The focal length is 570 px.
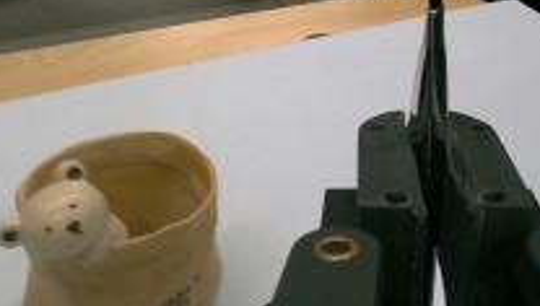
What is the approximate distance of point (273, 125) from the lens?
0.409 m

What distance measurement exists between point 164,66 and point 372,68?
176 mm

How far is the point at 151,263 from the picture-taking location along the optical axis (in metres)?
0.234

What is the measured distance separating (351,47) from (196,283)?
30.4 centimetres

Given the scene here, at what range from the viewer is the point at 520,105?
1.487 feet

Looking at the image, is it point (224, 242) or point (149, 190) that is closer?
point (149, 190)

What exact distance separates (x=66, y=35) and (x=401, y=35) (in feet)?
4.348

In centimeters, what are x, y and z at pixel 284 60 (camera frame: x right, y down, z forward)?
(1.3, -7.8, 47.6)

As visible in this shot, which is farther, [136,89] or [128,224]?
[136,89]

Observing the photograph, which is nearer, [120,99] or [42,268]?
[42,268]

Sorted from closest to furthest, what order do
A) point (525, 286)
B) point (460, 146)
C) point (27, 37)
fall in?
point (525, 286)
point (460, 146)
point (27, 37)

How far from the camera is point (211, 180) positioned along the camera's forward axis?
0.253 m

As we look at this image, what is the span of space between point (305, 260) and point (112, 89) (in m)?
0.382

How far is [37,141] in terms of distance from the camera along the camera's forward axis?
0.381m

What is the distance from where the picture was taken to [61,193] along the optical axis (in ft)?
0.682

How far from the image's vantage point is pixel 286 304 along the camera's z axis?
6.2 cm

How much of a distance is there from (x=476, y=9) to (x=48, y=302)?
1.690 feet

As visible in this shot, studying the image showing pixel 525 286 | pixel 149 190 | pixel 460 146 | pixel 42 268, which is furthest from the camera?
pixel 149 190

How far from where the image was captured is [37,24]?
168.5 cm

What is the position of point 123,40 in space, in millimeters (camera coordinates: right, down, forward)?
(-127, -101, 522)

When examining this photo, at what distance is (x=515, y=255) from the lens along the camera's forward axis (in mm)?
73

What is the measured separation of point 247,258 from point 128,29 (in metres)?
1.494

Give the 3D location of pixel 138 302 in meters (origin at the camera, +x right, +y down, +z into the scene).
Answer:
(-0.052, 0.060, 0.243)
